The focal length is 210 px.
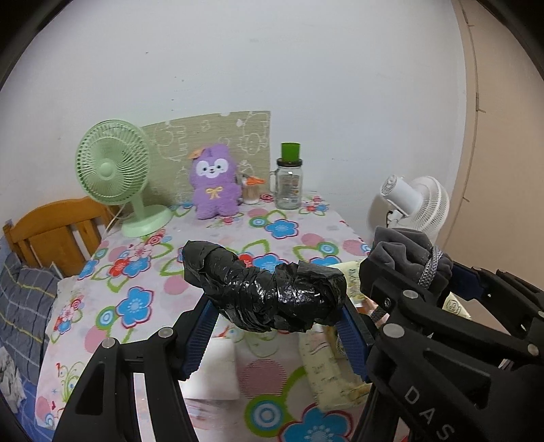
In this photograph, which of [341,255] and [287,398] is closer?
[287,398]

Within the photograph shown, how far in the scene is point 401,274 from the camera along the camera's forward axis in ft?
0.322

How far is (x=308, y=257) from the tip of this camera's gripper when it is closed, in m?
0.298

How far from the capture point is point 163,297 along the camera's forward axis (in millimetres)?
325

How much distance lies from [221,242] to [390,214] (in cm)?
60.3

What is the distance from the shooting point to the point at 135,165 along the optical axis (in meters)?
0.374

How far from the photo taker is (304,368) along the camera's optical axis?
22.9cm

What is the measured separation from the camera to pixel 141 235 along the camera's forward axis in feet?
1.609

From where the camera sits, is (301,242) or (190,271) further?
(301,242)

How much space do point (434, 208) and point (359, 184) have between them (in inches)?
12.30

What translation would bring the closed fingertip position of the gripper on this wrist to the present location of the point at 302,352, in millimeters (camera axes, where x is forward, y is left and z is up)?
(91, -33, -102)

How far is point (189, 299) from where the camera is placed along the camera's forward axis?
325 mm

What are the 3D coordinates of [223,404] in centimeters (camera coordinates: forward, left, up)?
(18.6, 6.0, -19.8)

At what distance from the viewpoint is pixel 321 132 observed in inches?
24.83

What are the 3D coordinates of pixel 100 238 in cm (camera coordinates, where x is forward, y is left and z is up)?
(62.5, 69.3, -0.3)

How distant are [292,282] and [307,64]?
0.699 metres

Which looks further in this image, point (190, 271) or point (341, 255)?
point (341, 255)

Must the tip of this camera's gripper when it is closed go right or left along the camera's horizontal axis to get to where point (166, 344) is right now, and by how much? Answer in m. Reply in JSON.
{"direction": "left", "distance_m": 0.040}

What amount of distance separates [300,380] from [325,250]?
279 millimetres

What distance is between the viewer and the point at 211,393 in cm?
18.0

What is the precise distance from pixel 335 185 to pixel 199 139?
1.654ft

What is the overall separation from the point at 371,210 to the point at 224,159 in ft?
2.126

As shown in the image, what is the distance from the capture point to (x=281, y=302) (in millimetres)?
86

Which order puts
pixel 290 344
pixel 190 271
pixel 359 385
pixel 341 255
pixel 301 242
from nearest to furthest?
pixel 190 271 → pixel 359 385 → pixel 290 344 → pixel 341 255 → pixel 301 242

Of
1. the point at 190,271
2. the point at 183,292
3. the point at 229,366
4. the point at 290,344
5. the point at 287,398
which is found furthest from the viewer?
the point at 183,292

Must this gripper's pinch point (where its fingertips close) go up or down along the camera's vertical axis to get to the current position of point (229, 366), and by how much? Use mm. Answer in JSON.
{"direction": "down", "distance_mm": 124}

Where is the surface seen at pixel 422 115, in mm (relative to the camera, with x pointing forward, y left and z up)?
(625, -647, 535)
